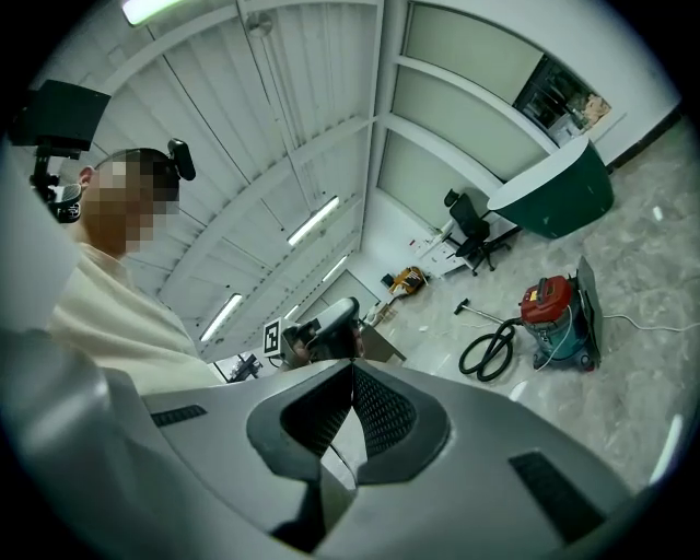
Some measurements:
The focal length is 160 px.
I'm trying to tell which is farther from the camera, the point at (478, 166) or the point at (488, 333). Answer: the point at (478, 166)
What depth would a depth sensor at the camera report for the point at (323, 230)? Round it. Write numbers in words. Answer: three hundred twenty-two centimetres
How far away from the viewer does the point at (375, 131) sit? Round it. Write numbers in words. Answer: two hundred twenty-three centimetres
